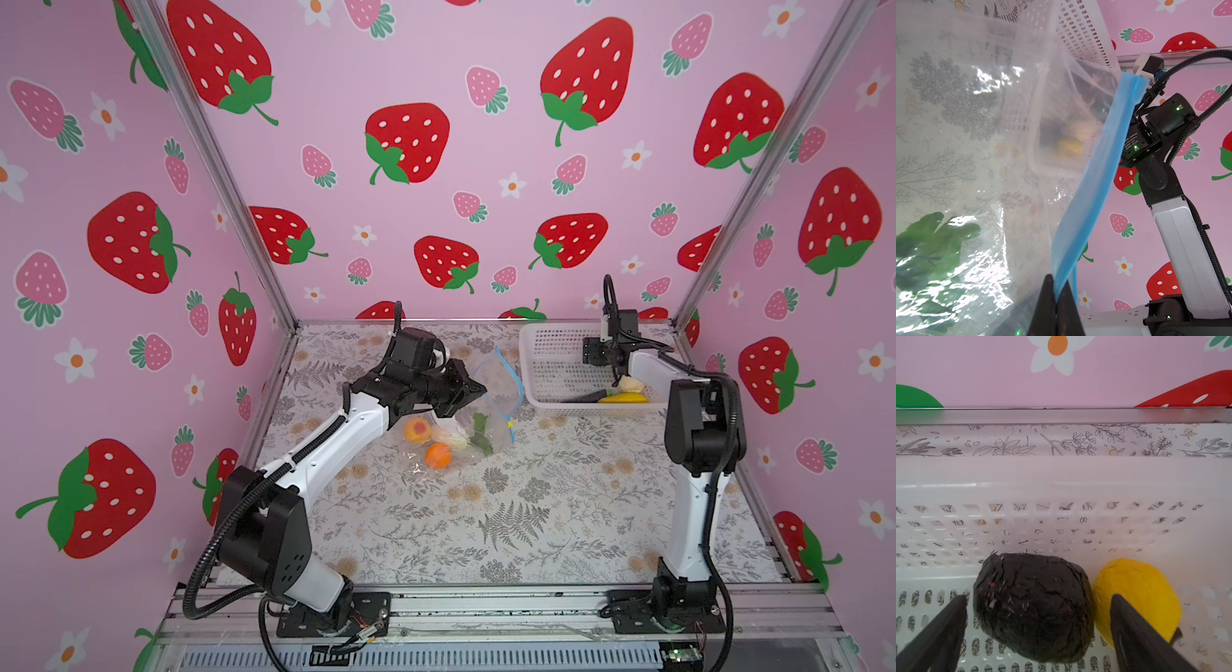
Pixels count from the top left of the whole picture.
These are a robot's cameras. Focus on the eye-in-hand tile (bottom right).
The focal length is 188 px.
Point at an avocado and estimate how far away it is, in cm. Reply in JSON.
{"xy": [1032, 609], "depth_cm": 9.5}
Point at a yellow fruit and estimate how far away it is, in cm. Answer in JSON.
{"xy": [1142, 588], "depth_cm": 10.8}
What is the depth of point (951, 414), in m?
0.223
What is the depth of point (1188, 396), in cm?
23.7
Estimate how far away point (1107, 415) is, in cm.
23.4
